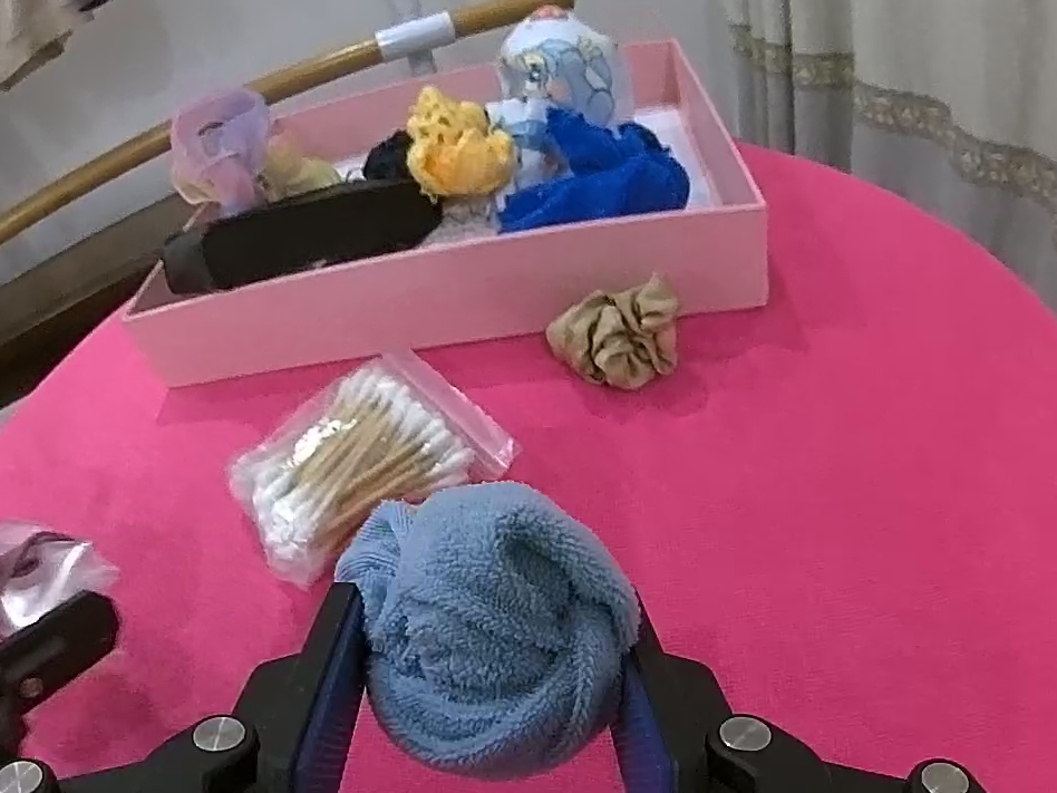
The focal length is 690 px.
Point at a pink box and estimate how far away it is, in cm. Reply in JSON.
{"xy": [482, 288], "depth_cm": 26.7}
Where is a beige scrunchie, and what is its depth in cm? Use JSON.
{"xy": [618, 338], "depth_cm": 23.5}
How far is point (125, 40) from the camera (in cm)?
113.4
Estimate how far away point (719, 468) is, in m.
0.214
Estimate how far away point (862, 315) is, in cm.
24.4
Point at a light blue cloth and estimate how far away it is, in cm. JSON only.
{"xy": [500, 610], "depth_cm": 8.9}
